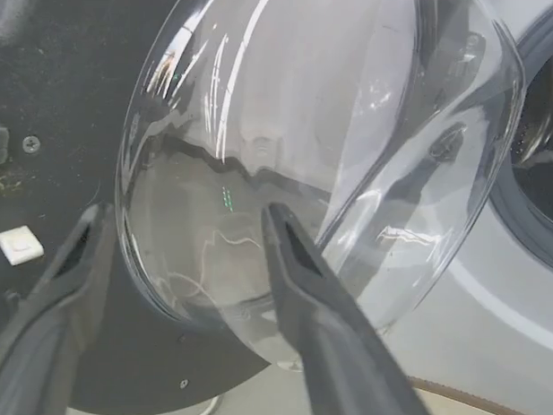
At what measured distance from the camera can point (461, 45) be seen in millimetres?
275

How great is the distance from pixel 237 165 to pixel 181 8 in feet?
0.257

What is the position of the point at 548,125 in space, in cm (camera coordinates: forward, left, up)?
(80.3, -44.9, 13.9)

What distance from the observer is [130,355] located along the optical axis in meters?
0.242

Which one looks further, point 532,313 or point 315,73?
point 532,313

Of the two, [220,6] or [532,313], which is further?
[532,313]

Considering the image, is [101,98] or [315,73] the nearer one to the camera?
[101,98]

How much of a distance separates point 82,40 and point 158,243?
106 mm

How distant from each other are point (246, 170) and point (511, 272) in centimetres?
44.4

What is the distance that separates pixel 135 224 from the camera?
21.5 cm

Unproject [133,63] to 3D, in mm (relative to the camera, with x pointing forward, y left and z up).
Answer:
(186, 63, 65)

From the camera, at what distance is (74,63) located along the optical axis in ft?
0.542

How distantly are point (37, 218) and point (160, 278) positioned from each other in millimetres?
77

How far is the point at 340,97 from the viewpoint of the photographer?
0.245 meters

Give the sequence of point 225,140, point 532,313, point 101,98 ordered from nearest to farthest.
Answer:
point 101,98 → point 225,140 → point 532,313

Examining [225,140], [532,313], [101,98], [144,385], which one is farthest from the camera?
[532,313]

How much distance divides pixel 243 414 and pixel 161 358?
45.7 centimetres

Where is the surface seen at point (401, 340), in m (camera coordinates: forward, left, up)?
(0.634, -0.165, -0.179)

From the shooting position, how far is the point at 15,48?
146mm

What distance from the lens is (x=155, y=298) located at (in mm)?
237

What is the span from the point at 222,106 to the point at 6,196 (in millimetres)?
105

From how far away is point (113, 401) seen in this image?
9.84 inches

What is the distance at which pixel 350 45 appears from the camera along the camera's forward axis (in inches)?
9.47
